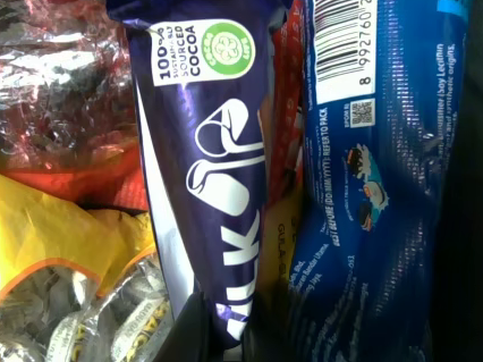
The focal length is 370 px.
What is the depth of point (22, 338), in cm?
9.1
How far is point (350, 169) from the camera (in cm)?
8.7
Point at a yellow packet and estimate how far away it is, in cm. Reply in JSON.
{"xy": [5, 232], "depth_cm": 8.7}
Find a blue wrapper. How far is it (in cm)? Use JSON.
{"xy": [202, 26], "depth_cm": 6.7}
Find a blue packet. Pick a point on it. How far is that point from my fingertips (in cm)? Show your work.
Where the fingertips would meet: at (219, 321), depth ≈ 9.5 cm
Blue packet: at (386, 27), depth ≈ 7.8 cm
Ahead = object depth - fingertip depth = 7.8 - 9.5 = -1.7 cm
Right of the fingertips ≈ 3.6 cm
Down from the fingertips ≈ -6.9 cm
Straight-line distance = √(ahead² + right² + down²) = √((-1.7)² + 3.6² + (-6.9)²) = 8.0 cm
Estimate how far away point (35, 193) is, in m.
0.096
